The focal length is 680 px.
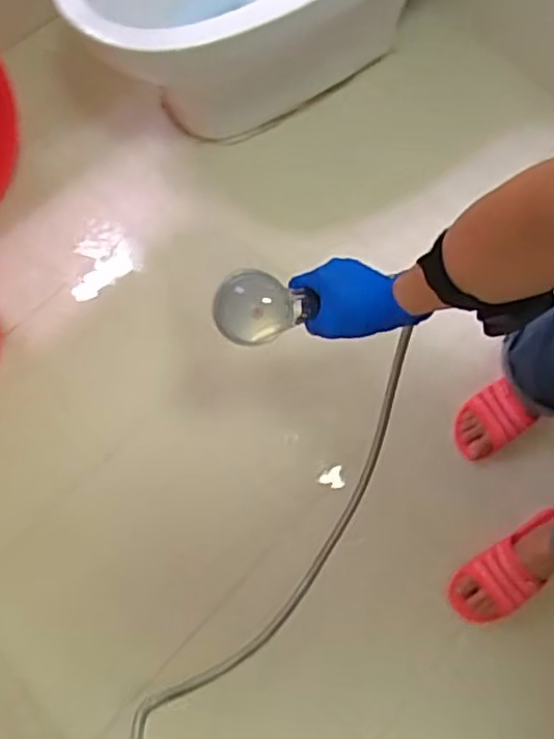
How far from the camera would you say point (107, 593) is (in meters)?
1.150

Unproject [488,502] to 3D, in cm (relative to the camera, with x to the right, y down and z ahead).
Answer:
(36.5, 21.1, 120.8)

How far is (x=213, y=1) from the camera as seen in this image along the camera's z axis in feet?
3.495

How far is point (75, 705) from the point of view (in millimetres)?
1110

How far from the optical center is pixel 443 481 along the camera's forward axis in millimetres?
1214

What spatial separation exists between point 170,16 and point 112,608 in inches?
36.96

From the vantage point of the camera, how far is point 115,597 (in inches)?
45.30

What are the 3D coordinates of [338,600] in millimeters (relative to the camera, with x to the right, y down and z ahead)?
(106, 352, 1191)

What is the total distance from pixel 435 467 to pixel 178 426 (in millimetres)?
442

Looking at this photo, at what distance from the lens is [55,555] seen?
1141 mm

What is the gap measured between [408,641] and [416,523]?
182 mm

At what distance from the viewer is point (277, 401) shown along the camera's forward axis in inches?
47.23

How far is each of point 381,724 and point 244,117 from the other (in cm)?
107.2

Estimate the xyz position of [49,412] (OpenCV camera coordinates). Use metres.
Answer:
(-0.365, 0.053, 1.172)

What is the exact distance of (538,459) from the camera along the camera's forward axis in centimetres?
119.3

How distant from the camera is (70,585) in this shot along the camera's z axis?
113.8cm
